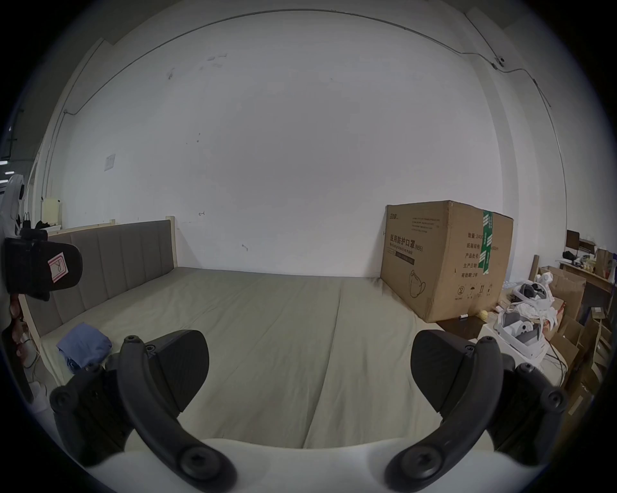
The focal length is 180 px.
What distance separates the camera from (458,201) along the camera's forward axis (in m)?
1.088

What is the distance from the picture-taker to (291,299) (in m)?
0.820

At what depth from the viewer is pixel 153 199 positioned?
1.105 metres

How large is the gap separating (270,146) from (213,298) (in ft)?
3.183

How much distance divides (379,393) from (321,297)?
22.01 inches

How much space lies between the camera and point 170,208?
112.1 centimetres

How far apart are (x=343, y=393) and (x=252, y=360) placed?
25.2cm

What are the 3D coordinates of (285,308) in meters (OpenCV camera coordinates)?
(-0.096, 0.261, 0.732)

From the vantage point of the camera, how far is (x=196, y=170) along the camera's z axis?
1.081 meters

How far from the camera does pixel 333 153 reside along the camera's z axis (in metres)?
1.078

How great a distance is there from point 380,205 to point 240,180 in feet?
3.097

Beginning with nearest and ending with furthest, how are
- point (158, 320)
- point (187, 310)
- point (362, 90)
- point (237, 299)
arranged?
point (158, 320), point (187, 310), point (237, 299), point (362, 90)

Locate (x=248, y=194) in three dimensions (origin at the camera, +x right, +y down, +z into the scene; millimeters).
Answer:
(-388, -340, 1120)

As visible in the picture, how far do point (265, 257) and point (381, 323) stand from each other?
827 millimetres

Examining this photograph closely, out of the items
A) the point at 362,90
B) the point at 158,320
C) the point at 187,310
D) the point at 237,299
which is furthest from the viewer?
the point at 362,90

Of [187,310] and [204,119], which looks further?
[204,119]

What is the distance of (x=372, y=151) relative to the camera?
3.515 feet

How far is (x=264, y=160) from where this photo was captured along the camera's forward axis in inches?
42.61

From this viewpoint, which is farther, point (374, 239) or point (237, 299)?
point (374, 239)

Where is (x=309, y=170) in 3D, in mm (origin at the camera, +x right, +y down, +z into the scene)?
(8, -488, 1098)

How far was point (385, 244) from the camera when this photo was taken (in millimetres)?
1164

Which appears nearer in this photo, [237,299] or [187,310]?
[187,310]

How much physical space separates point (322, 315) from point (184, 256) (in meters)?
1.124
